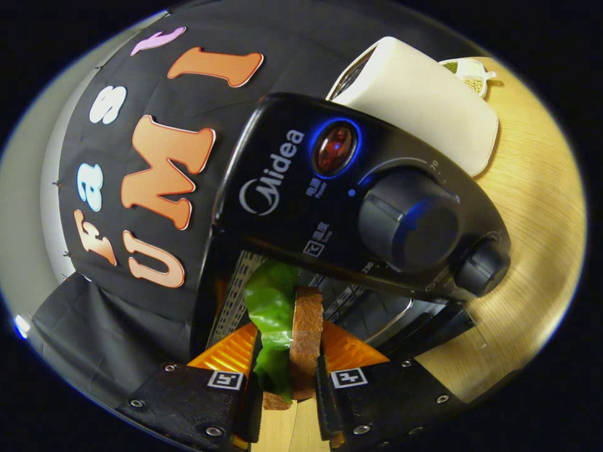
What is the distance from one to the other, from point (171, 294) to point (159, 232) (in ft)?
1.13

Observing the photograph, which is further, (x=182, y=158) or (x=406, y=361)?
(x=182, y=158)

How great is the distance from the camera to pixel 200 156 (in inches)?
18.25

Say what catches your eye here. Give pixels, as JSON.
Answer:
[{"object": "small white dish", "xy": [470, 75]}, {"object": "toaster oven", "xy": [316, 207]}, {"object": "large dark knob", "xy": [411, 220]}, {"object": "sandwich", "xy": [288, 336]}, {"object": "cream-white appliance", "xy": [423, 100]}, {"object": "red indicator lamp", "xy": [335, 149]}]

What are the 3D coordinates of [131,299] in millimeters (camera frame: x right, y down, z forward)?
(-812, 399, 675)

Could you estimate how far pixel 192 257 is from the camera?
61.0 centimetres

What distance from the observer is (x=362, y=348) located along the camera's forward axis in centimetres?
8.8

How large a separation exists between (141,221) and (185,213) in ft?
0.64

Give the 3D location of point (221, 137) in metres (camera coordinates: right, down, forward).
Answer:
(-0.196, -0.258, 0.446)

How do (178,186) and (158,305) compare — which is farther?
(158,305)

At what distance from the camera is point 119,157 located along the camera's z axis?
42.7 cm

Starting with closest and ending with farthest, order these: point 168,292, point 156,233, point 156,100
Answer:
point 156,100, point 156,233, point 168,292

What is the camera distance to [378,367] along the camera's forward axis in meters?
0.06

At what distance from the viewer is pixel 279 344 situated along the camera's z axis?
0.10 metres

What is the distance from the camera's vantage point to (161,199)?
0.51 metres

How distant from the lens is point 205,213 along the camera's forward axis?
1.771 ft

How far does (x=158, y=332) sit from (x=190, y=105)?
104.4cm

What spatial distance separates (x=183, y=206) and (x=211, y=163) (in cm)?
16.9
